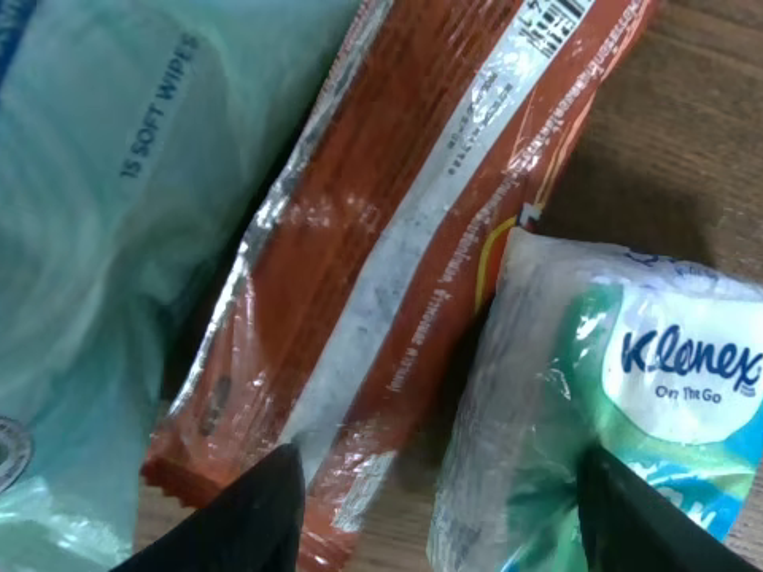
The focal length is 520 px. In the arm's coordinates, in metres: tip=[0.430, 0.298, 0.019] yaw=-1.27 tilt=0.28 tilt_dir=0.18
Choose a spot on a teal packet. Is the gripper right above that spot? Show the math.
Teal packet: pixel (636, 347)
Going straight down, the gripper lands at: (435, 418)
Error right in the picture ≈ 0.032 m
Error up in the picture ≈ 0.027 m
Picture right, in the arm's axes = (cos(yaw), sin(yaw)) = (cos(-1.27), sin(-1.27)) = (0.296, -0.955)
Picture up, in the arm's axes = (-sin(yaw), cos(yaw)) = (0.955, 0.296)
Move = error right * picture right + error up * picture up = 0.032 * (0.296, -0.955) + 0.027 * (0.955, 0.296) = (0.035, -0.023) m
Goal = tip + move = (0.430, 0.298) + (0.035, -0.023) = (0.465, 0.275) m
Distance to move = sqrt(0.035^2 + (-0.023)^2) = 0.042 m
Lined up (within 0.02 m)? 0.042 >= 0.02, so no
